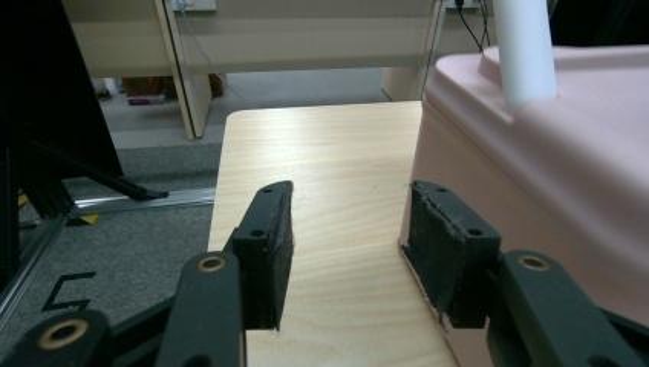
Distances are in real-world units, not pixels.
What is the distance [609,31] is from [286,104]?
1.532m

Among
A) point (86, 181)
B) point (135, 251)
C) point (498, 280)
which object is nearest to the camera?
point (498, 280)

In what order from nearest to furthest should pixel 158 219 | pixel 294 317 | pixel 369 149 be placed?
1. pixel 294 317
2. pixel 369 149
3. pixel 158 219

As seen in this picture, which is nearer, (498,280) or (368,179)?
(498,280)

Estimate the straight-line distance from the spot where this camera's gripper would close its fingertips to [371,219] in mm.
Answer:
188

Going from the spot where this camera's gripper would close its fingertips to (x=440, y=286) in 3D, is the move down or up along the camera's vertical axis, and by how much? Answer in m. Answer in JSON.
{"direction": "down", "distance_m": 0.018}

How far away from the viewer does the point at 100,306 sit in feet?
3.021

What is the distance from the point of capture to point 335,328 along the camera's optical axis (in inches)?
8.41

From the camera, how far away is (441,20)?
149.6 cm

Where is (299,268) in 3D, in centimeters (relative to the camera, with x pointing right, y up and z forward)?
(-1.9, -6.4, 25.2)

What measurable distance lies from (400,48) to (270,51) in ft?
2.005

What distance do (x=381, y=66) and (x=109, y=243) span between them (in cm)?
136.5

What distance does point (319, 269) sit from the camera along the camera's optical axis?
25.1 cm

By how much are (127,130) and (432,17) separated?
5.319 feet

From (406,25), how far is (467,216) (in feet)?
5.380

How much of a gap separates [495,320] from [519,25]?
13.0 cm

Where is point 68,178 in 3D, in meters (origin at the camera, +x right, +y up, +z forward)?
(-0.927, 0.021, 1.192)

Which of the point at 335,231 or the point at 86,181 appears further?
the point at 86,181

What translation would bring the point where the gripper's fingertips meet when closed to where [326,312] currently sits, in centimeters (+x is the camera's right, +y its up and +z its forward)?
(-0.8, -7.9, 10.9)

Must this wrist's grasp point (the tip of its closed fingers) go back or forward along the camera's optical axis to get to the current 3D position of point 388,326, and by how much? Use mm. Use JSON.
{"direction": "forward", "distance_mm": 102}

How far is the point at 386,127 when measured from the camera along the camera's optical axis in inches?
17.41

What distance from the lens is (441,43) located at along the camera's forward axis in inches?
62.01

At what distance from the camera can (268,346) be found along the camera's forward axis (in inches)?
8.01

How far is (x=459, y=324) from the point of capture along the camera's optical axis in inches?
3.03

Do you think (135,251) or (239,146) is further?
(135,251)

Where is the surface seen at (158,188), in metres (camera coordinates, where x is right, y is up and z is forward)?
(-0.678, -0.020, 1.353)

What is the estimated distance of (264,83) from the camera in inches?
92.52
